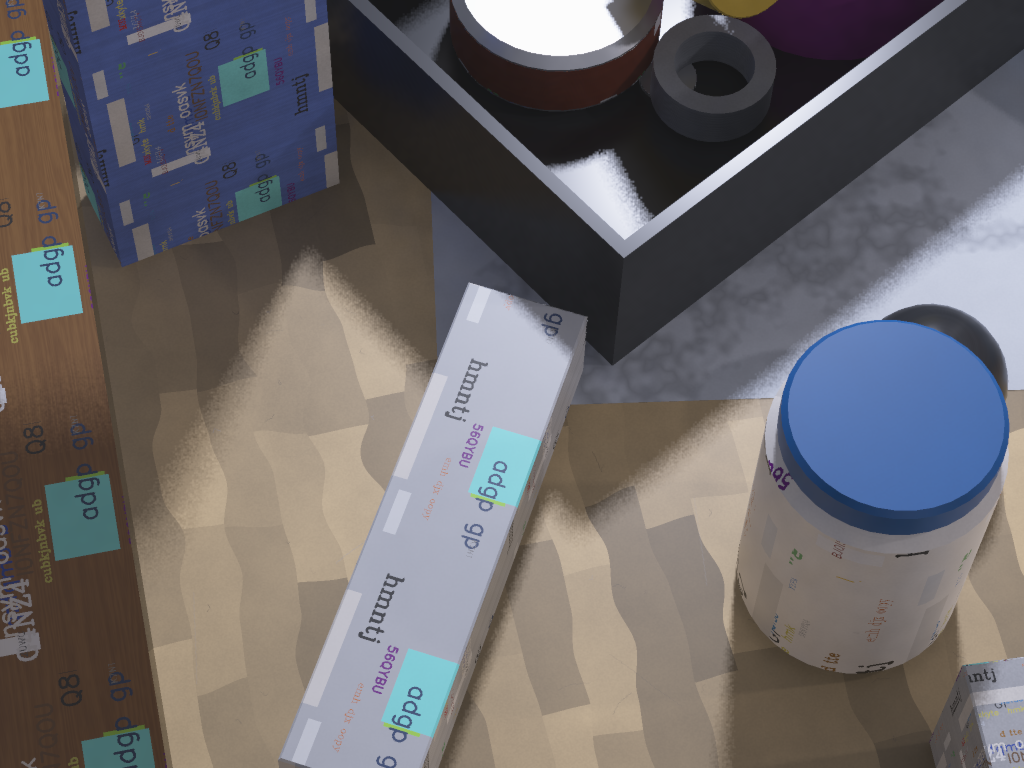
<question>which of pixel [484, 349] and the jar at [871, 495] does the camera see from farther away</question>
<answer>pixel [484, 349]</answer>
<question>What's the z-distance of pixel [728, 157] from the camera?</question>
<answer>approximately 99.1 cm</answer>
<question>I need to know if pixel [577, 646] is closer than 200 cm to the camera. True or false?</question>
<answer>true</answer>
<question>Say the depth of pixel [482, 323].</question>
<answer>approximately 90.7 cm</answer>
